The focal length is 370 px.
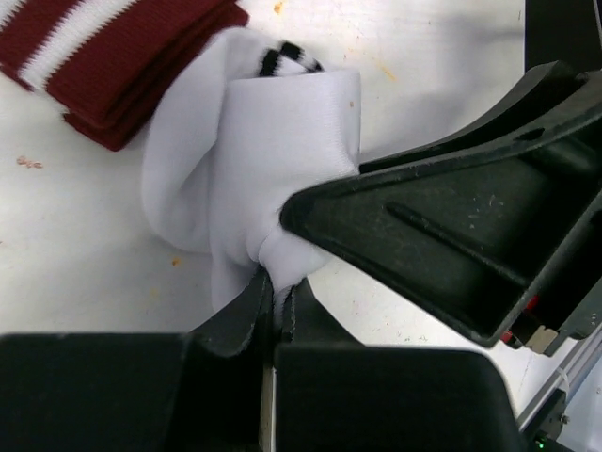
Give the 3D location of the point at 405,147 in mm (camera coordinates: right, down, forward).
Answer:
(61, -46, 210)

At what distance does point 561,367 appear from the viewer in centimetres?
47.4

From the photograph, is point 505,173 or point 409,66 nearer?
point 505,173

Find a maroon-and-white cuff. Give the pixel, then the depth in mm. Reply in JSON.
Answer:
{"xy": [104, 56], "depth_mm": 98}

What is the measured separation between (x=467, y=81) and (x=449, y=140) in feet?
0.396

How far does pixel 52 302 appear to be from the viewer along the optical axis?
0.384 feet

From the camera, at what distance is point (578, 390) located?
21.80 inches

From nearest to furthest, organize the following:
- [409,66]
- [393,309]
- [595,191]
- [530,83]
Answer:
[595,191] < [530,83] < [409,66] < [393,309]

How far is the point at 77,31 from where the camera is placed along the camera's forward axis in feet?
0.323

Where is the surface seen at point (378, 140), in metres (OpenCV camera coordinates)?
(0.042, -0.047, 0.196)

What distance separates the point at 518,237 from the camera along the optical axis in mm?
116

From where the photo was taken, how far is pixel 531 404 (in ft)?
1.408

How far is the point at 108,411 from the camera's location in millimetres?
30

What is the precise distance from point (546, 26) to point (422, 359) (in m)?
0.319

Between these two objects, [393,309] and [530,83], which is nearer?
[530,83]

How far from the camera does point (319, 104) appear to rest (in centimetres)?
12.2

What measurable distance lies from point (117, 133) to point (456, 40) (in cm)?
20.5

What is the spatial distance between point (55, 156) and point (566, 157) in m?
0.151
